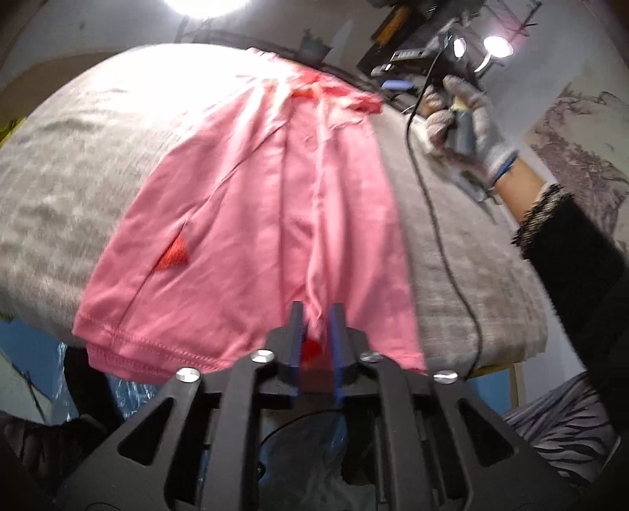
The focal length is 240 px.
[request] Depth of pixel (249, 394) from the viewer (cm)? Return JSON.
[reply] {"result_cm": 5.7}
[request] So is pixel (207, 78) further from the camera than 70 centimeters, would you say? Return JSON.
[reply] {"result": false}
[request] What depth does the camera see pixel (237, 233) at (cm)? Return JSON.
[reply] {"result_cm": 15.2}
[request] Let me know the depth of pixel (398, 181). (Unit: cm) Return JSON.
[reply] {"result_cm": 31.0}
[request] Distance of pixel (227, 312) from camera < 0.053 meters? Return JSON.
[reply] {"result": false}
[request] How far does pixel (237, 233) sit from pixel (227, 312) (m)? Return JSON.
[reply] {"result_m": 0.054}
